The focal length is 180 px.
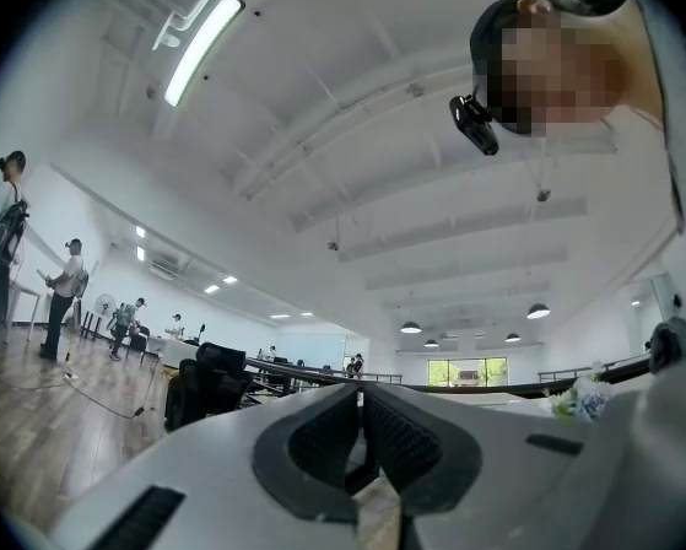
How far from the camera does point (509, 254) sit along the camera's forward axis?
10.592ft

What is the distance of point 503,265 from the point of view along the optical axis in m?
3.47

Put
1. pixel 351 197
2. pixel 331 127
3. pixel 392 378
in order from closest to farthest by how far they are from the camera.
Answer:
pixel 331 127
pixel 351 197
pixel 392 378

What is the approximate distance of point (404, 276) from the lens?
474.9 centimetres

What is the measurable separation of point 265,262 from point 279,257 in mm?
298

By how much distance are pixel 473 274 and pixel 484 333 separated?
113.71 inches

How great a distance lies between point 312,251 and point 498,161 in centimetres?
368.7

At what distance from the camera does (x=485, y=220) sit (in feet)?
9.26

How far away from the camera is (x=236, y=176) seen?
8.720 ft

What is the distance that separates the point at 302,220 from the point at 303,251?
2.088 feet

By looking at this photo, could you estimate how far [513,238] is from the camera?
9.365ft

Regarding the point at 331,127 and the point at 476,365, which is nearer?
the point at 331,127

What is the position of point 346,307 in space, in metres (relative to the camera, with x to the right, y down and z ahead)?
(0.090, 0.833, 4.669)

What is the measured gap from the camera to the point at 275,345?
5.58 meters

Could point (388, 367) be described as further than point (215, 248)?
Yes

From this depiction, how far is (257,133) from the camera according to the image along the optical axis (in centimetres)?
201.3

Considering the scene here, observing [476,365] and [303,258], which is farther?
[476,365]

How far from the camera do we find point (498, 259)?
3.46m

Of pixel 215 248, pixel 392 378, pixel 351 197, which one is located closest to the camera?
pixel 215 248

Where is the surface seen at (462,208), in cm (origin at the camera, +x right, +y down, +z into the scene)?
(202.2, -119.1, 275.2)

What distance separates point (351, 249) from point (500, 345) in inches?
223.88

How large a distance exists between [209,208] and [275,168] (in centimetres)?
120.4

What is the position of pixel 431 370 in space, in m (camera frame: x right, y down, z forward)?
(2.795, 3.015, 5.033)
